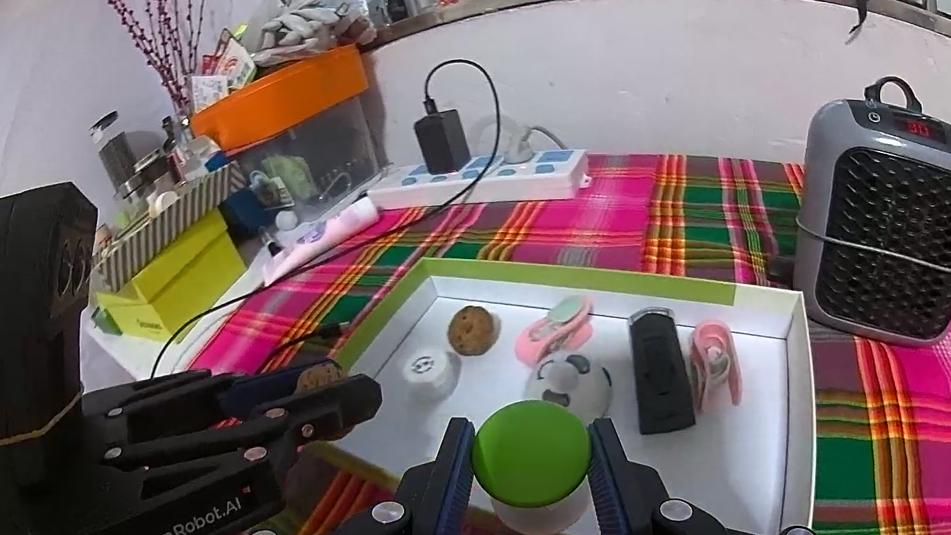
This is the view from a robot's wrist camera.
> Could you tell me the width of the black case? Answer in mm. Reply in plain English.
The black case: about 26 millimetres.
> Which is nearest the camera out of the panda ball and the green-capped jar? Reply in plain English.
Going with the green-capped jar.
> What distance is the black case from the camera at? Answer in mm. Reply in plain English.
The black case sits about 188 millimetres away.
